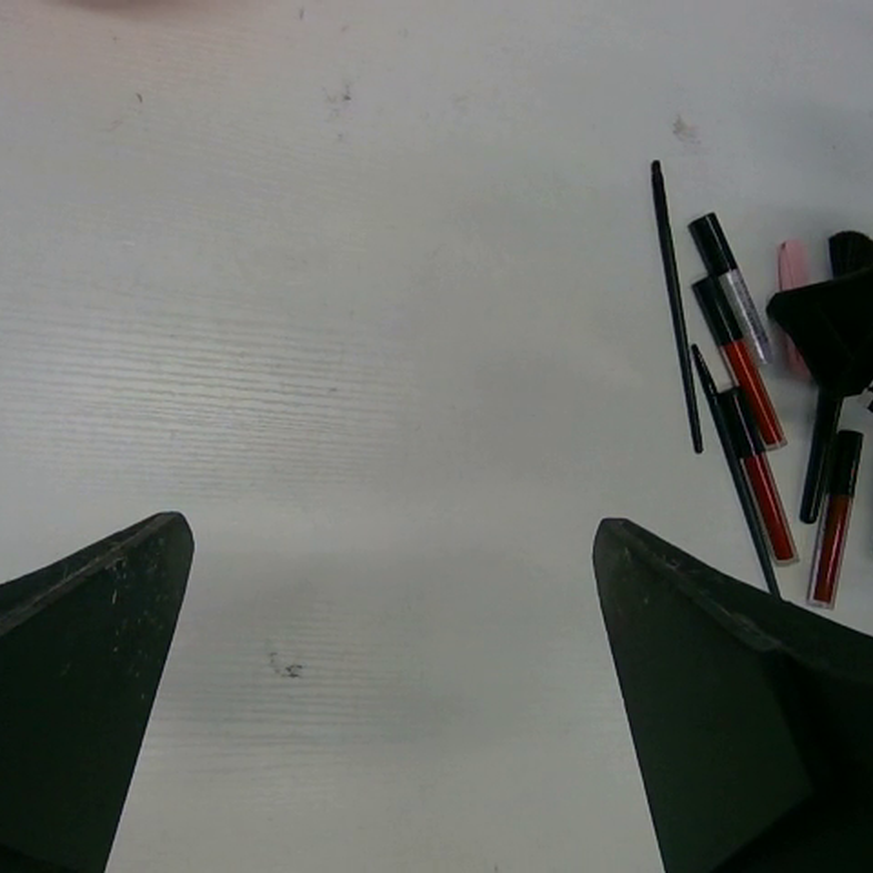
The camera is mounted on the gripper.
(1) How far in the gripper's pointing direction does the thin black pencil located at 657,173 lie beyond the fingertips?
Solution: 28.2 centimetres
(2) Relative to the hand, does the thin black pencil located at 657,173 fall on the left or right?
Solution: Right
